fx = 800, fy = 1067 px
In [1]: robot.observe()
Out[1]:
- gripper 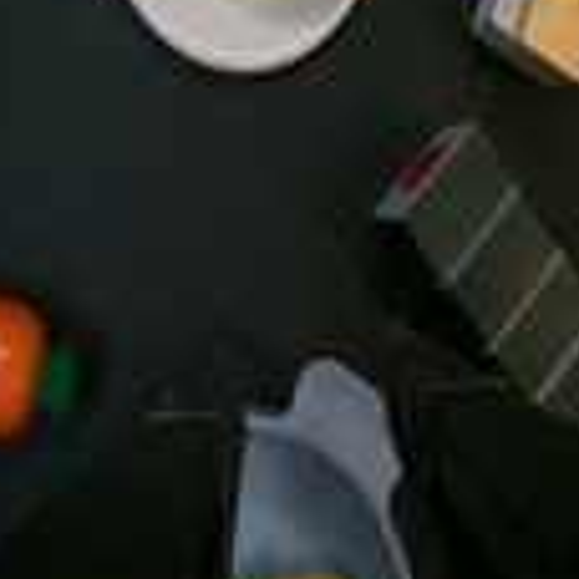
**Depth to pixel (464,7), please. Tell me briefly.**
Estimated at 294 mm.

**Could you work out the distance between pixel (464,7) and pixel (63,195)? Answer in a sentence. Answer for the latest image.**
I'd say 155 mm.

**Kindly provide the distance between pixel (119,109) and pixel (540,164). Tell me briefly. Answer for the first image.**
Estimated: 158 mm.

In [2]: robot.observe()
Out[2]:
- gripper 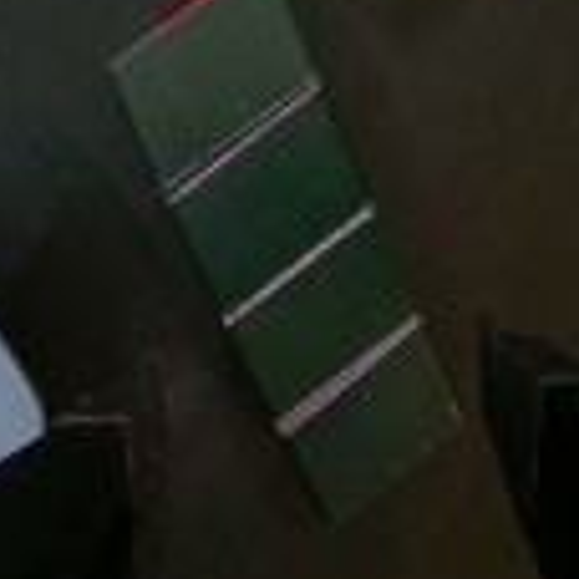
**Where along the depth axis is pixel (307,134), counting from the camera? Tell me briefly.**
Looks like 171 mm.

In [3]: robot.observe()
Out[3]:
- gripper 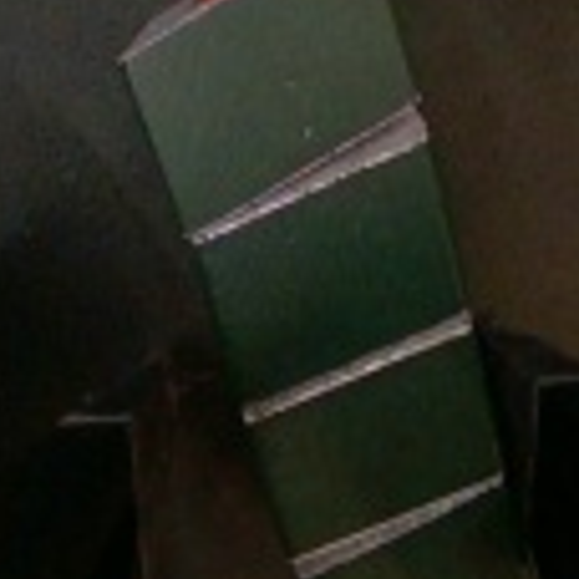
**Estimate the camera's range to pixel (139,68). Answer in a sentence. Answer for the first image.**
Its depth is about 279 mm.

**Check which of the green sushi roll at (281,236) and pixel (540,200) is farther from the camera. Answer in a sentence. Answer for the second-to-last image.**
Pixel (540,200) is further away.

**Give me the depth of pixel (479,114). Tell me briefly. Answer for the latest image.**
About 148 mm from the camera.

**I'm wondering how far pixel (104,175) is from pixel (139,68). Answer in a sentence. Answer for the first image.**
That's roughly 31 mm.

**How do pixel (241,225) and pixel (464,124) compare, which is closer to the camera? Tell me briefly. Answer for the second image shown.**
Pixel (241,225).

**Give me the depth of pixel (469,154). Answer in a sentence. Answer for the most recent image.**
That's 150 mm.

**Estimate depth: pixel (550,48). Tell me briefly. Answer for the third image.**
About 144 mm from the camera.

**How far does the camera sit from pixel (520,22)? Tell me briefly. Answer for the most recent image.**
Roughly 143 mm from the viewpoint.

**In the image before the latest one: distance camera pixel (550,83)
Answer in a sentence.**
That's 200 mm.

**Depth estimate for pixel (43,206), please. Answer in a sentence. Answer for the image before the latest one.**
It's roughly 196 mm from the lens.

